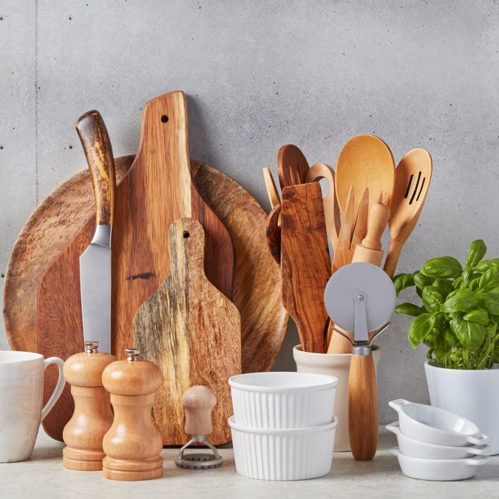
How far away does the wooden pepper mill at pixel x=132, y=420 sit from the point where this was shot, in feet? Just the number. -> 3.6
How far away does the pizza cutter sit from the point where this was shot, in feet? Just the number. -> 3.7
How far away does the wooden spoon at pixel x=407, y=201 sit from the point where this was shot, in feet? Just the number. -> 4.1
How far away does the kitchen knife sit from the point where this was shot, in feet? Just the number. -> 4.1
How far away does the spot at pixel x=138, y=272 sit from the point where this was shot, in feet? Just the number. -> 4.2
How far away does the spot at pixel x=190, y=224 sit from the point where this was shot, in feet? Just the number. -> 4.1
How far does the camera sit from the spot at pixel x=25, y=290, in feet? Just the number. -> 4.3
Report the point-to-point distance between the wooden spoon at pixel x=407, y=201 and the wooden pepper mill at pixel x=132, y=420. [feet] Just the number. -> 1.5
